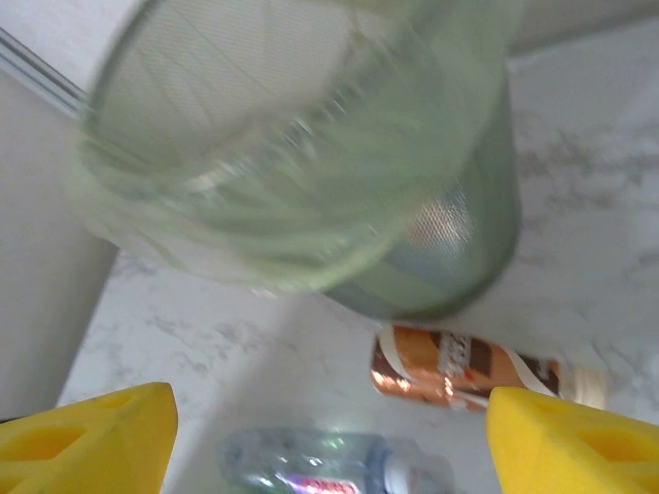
<question>so is the bin at x=310, y=154 within 22cm of the fingertips in a straight line or what?</question>
<answer>yep</answer>
<question>Please indicate whether the gripper jaws are to the right or left of the orange bottle at x=463, y=374 in the image.</question>
<answer>left</answer>
<question>gripper goes 7.2cm forward, fingertips short of the orange bottle at x=463, y=374?</question>
<answer>yep</answer>
<question>Moving the orange bottle at x=463, y=374 toward the bin at x=310, y=154: up or down, as seen in the picture?</question>
<answer>up</answer>
